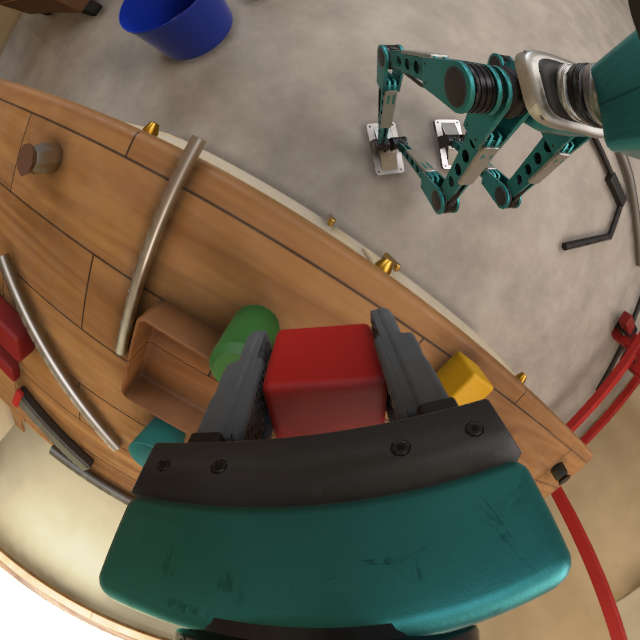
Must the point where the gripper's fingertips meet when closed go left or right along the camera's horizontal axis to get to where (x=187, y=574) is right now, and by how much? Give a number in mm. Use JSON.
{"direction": "left", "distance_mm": 26}

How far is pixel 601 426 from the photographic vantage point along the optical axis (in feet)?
4.361

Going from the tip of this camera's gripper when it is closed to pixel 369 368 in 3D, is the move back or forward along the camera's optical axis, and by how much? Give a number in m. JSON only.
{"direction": "back", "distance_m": 0.044}

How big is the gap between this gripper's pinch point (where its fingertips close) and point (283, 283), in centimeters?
13.3

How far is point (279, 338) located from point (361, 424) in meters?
0.057

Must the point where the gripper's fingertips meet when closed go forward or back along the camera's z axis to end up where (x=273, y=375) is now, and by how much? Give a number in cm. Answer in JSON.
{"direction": "back", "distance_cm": 4.2}

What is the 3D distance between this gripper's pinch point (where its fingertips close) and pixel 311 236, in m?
0.133

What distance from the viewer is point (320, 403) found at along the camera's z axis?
10.8 cm

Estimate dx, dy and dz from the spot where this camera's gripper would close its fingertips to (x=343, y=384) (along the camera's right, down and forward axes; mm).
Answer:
(8, 12, -48)

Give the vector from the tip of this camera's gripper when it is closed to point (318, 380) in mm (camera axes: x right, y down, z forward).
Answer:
(-2, 11, -47)

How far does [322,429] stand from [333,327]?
5.2cm

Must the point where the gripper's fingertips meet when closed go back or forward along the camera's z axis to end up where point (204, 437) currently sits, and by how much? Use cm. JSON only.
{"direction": "back", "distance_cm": 7.3}

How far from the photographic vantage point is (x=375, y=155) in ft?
3.003

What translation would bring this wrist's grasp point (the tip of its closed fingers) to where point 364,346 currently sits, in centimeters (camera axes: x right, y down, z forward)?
(1.9, 0.0, -2.8)

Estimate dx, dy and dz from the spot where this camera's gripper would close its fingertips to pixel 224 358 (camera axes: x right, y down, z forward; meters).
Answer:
(-0.077, 0.018, 0.060)

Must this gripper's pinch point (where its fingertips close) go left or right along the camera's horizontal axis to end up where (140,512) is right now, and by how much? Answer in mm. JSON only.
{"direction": "left", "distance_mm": 44}

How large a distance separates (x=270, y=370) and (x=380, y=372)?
0.146ft

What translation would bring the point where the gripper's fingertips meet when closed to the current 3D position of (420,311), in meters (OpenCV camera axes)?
(0.104, -0.021, 0.131)

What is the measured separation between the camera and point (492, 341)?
4.246ft

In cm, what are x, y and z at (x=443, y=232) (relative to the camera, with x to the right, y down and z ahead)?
(51.4, -36.4, 106.2)
